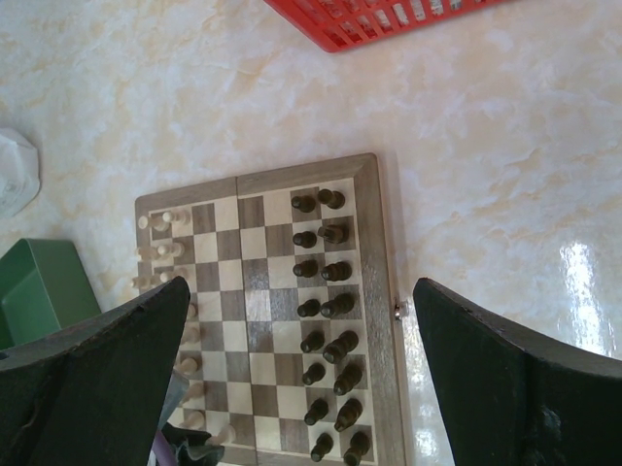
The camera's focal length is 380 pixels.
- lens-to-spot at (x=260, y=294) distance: 37.3 cm.
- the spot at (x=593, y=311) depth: 29.0 cm.
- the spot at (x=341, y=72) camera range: 37.5 cm.
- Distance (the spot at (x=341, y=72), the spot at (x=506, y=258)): 23.2 cm.
